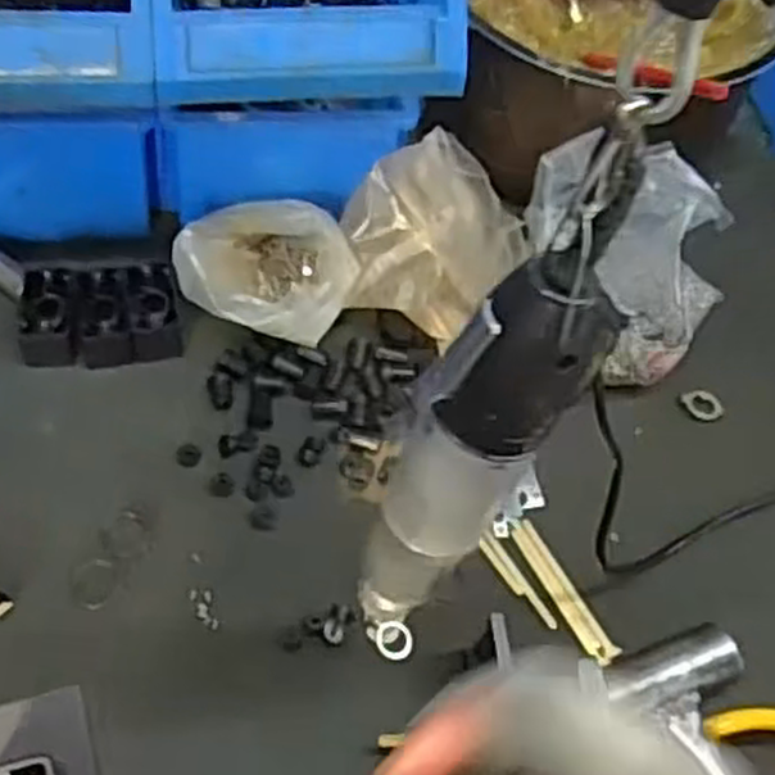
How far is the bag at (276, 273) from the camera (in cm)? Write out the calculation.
Endpoints: (171, 264), (358, 264)
Physical size ≈ 11.3 cm
Size in pixels = 358 - 171 = 187 px
Focal length ≈ 1010 px
Depth = focal length × physical size / size in pixels = 1010 × 11.3 / 187 = 61.0 cm
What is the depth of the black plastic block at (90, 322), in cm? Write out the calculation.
Endpoints: (17, 320), (180, 313)
Physical size ≈ 9.6 cm
Size in pixels = √((180 - 17)² + (320 - 313)²) = 163 px
Depth = focal length × physical size / size in pixels = 1010 × 9.6 / 163 = 59.5 cm
